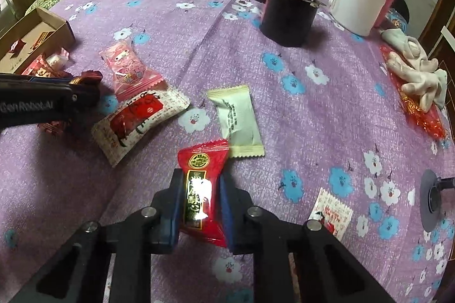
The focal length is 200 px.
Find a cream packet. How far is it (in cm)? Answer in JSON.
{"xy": [238, 119], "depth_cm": 13.2}
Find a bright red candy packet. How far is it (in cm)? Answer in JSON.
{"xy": [201, 195], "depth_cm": 10.0}
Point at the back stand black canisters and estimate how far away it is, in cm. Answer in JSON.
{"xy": [288, 12], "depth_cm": 15.7}
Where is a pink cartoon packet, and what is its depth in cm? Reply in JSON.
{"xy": [127, 69], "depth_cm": 15.2}
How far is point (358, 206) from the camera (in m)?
0.108
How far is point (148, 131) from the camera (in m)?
0.146
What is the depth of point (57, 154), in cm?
13.6
